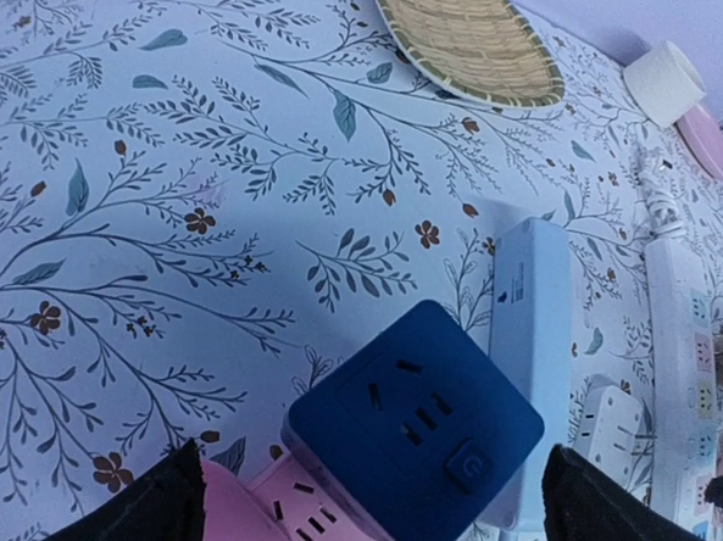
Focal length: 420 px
Robot self-check: advance 6 centimetres in gripper direction; still short of the white plug @ (610, 424)? Reply YES or NO.
YES
hmm, the white plug @ (610, 424)... left of my hand or right?
Hmm, right.
